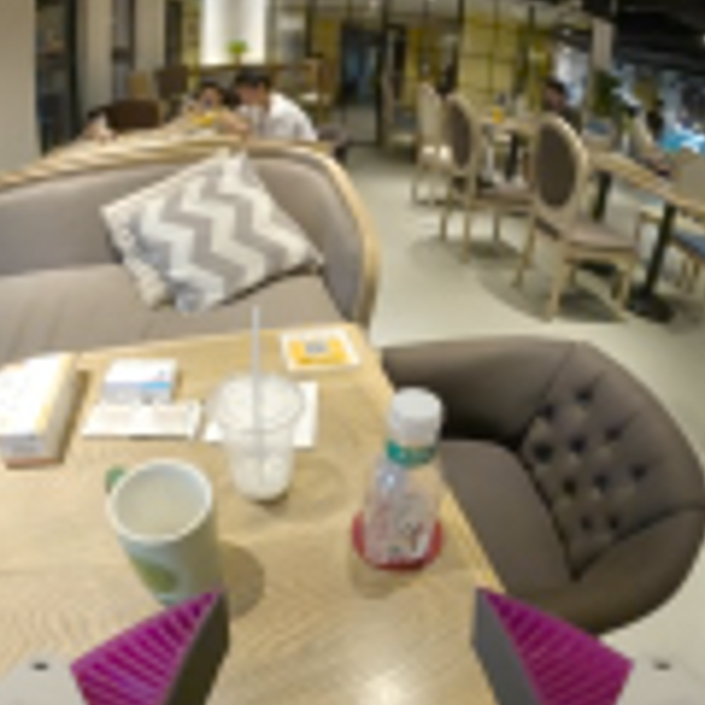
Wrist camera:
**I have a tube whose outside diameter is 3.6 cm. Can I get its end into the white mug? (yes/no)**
Yes.

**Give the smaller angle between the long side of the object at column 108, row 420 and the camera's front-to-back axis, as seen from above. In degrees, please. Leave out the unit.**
86

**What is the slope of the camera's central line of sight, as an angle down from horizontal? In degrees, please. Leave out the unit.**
33

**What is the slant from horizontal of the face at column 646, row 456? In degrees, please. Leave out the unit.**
61

